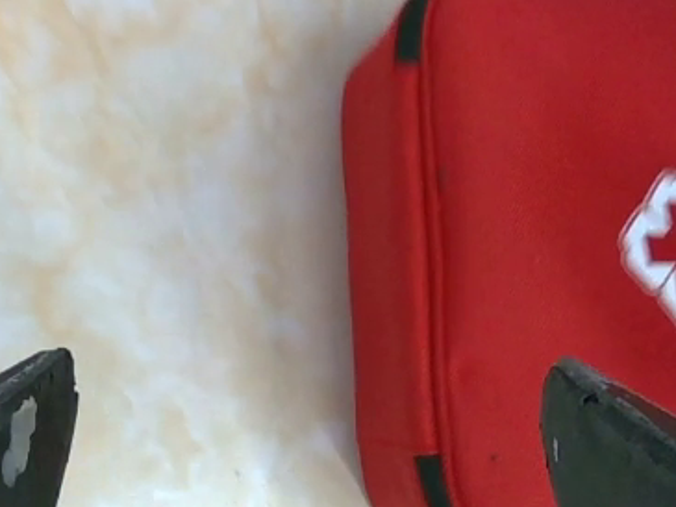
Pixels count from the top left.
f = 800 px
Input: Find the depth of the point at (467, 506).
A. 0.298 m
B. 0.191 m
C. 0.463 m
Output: A
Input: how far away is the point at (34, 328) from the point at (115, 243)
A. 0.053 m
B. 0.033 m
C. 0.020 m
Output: A
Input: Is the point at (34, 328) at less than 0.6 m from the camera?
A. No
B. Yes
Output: B
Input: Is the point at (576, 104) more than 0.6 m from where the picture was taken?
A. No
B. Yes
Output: A
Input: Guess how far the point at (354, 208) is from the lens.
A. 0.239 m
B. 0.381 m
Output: B
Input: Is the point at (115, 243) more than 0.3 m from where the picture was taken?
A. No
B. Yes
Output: B
